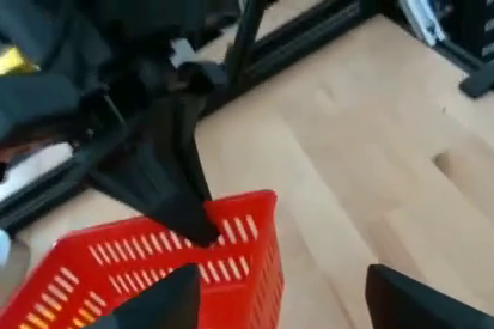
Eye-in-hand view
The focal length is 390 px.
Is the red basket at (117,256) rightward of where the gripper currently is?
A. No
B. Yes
A.

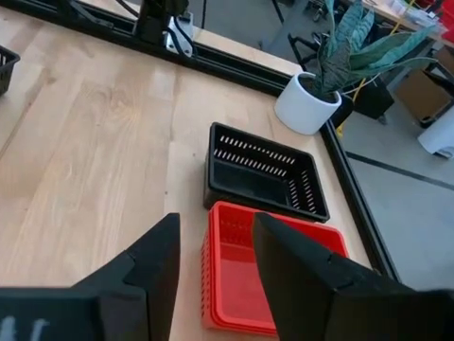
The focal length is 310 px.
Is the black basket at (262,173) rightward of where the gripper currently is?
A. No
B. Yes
B.

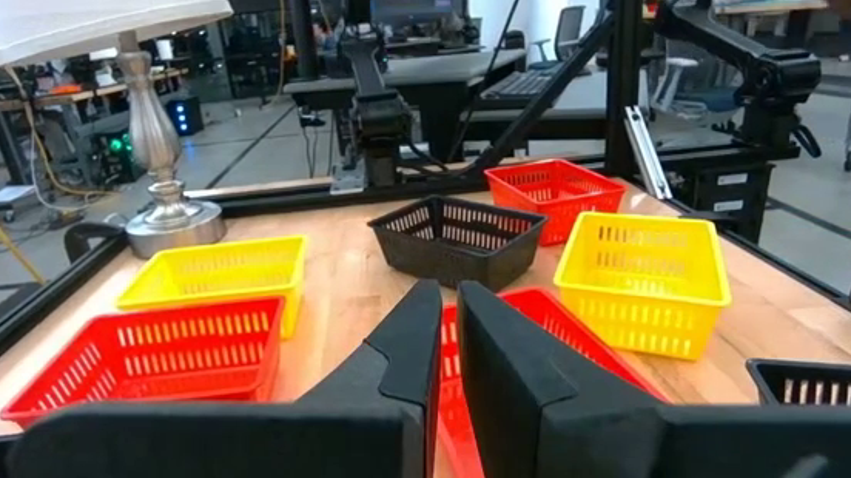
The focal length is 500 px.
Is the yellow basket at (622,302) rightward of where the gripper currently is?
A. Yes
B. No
A.

